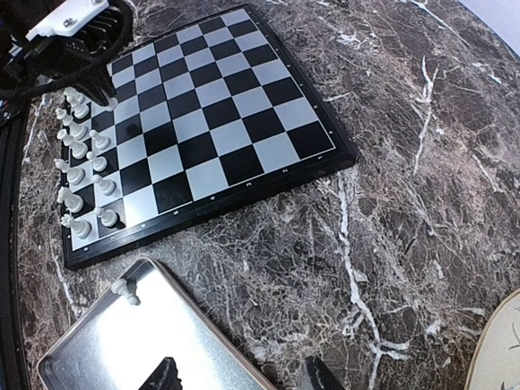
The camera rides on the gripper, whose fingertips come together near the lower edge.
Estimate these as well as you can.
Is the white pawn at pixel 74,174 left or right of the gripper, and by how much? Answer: 17.0 cm to the left
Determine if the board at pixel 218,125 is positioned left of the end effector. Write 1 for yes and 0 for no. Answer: 1
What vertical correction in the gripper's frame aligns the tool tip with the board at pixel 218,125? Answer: 4.3 cm up
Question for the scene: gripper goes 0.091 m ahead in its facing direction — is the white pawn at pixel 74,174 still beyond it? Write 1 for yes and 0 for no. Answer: 1
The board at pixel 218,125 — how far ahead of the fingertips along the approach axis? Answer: ~22.4 cm
